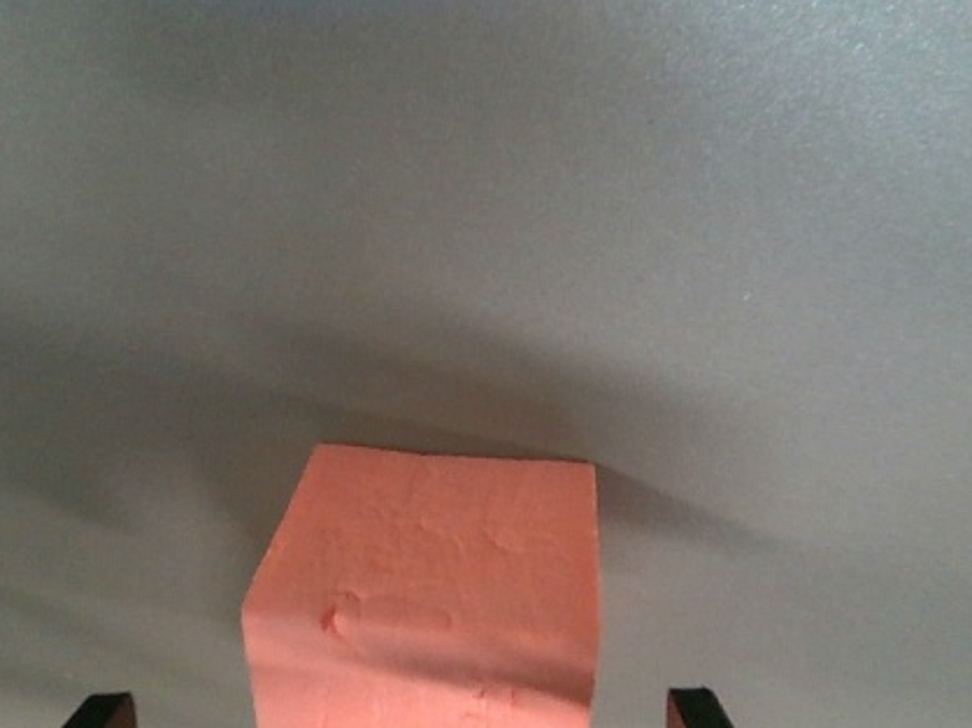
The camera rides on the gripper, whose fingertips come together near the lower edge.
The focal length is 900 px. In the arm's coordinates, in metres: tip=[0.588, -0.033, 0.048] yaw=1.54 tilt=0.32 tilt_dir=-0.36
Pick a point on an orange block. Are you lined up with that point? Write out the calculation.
Orange block: at (431, 654)
Where the gripper would land: (404, 712)
Offset right in the picture ≈ 0.006 m
Offset up in the picture ≈ 0.022 m
Picture right, in the arm's axes = (cos(yaw), sin(yaw)) = (cos(1.54), sin(1.54)) = (0.031, 1.000)
Picture up, in the arm's axes = (-sin(yaw), cos(yaw)) = (-1.000, 0.031)
Move = offset right * picture right + offset up * picture up = 0.006 * (0.031, 1.000) + 0.022 * (-1.000, 0.031) = (-0.022, 0.007) m
Target = tip + move = (0.588, -0.033) + (-0.022, 0.007) = (0.566, -0.026) m
Length of the move = sqrt((-0.022)^2 + 0.007^2) = 0.023 m
Lined up (within 0.02 m)? 0.023 >= 0.02, so no
